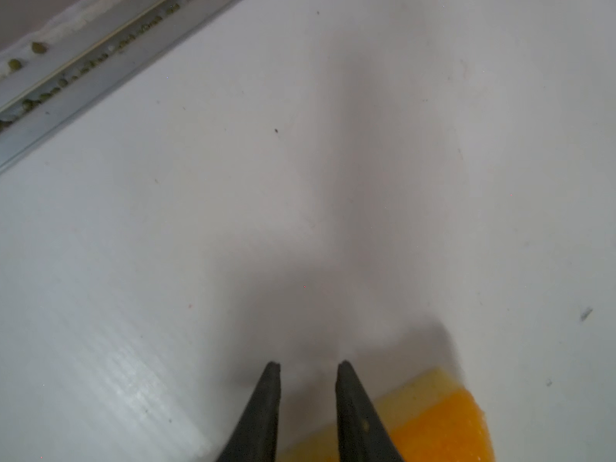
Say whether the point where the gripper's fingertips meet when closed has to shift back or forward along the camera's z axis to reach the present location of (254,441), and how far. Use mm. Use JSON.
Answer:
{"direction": "back", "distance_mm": 33}

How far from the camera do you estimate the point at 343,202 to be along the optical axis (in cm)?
10.5

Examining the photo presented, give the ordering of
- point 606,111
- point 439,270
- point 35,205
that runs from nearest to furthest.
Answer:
point 35,205
point 439,270
point 606,111

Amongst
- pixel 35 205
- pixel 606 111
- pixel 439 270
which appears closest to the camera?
pixel 35 205

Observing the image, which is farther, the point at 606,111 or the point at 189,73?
the point at 606,111

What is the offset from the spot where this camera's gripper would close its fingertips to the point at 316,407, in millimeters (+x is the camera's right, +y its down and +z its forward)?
(4, 14, 6)

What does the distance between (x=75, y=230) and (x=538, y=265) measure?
0.630ft

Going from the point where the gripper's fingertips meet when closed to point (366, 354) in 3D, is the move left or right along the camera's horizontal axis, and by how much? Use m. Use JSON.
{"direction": "right", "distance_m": 0.025}

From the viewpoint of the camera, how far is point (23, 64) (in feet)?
0.413

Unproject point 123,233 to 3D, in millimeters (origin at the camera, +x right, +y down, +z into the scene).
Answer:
(-64, 1, 90)

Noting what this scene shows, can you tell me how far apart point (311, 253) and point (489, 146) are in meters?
0.095

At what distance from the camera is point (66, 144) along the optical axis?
0.086 metres

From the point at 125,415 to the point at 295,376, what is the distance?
58mm

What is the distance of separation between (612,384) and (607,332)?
0.083 ft

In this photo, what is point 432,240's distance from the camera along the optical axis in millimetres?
113

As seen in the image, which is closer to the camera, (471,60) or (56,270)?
(56,270)

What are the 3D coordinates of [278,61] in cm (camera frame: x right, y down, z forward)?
(-1.1, -6.2, 10.0)

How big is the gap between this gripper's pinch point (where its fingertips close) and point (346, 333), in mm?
22

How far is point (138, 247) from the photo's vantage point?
90mm

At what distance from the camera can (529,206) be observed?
123mm

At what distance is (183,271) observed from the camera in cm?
9.3

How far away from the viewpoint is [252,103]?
0.322 feet

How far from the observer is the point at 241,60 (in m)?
0.098

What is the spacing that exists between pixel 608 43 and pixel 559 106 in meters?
0.048

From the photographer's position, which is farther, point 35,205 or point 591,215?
point 591,215

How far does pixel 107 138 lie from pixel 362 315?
11.2 centimetres

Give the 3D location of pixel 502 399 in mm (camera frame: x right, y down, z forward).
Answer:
(89, 72, 120)
